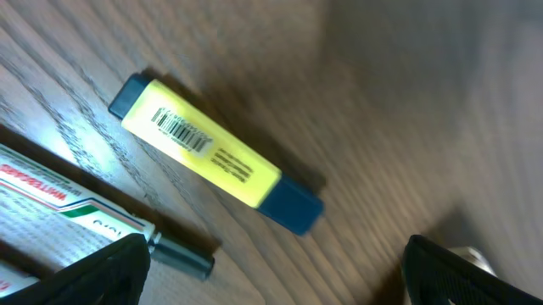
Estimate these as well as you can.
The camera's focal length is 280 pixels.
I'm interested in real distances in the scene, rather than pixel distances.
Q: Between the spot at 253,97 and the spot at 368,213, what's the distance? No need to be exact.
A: ~105 millimeters.
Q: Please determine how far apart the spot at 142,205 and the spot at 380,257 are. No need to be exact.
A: ~157 millimeters.
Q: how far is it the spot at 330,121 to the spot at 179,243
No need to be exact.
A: ~105 millimeters.
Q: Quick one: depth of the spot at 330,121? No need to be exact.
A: ~155 millimeters.
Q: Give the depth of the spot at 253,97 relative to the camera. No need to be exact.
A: ~142 millimeters.
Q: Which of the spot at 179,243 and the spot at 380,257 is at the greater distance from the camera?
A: The spot at 380,257.
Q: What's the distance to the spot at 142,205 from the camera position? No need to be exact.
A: ~144 millimeters.
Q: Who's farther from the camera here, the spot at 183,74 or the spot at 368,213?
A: The spot at 368,213.
